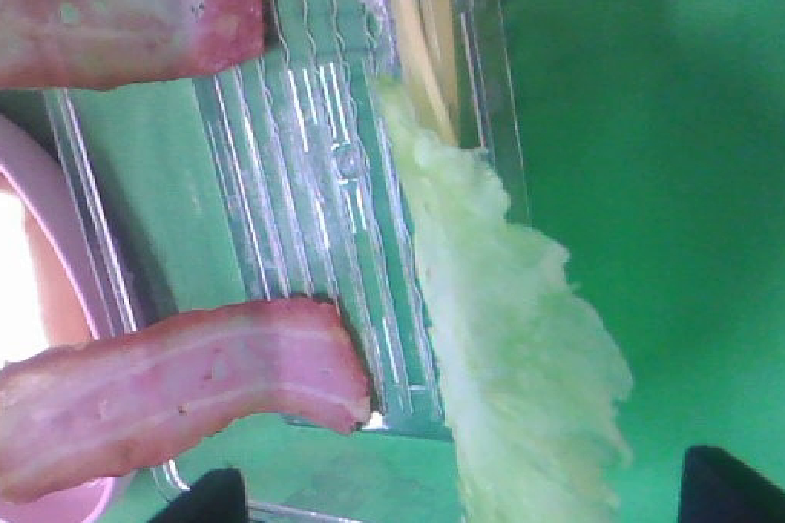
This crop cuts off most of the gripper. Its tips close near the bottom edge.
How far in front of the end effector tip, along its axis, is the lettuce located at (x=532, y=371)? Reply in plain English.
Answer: Only counting the approach direction, the lettuce located at (x=532, y=371) is forward of the fingertip plane by 32 millimetres.
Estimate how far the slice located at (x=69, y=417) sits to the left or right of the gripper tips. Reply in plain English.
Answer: To line the gripper up with the slice located at (x=69, y=417), it needs to move 110 millimetres to the left.
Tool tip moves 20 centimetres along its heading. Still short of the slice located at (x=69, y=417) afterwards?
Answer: No.
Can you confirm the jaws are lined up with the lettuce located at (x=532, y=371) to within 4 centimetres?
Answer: Yes.
